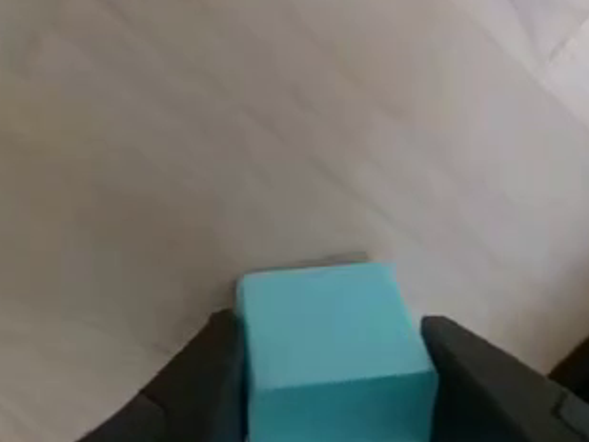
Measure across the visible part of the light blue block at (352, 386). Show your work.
True size: about 2.7 cm
Opposite edges: (251, 394), (435, 380)
Apparent size = sqrt((435 - 251)^2 + (394 - 380)^2) = 185 px
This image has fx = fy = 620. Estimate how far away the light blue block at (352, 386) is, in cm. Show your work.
Distance = focal length * true size / apparent size = 620 * 2.7 / 185 = 9.0 cm
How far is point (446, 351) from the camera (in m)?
0.090
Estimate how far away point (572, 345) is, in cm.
14.1
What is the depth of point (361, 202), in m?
0.110
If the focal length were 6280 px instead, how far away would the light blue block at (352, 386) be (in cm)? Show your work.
Distance = focal length * true size / apparent size = 6280 * 2.7 / 185 = 91.7 cm
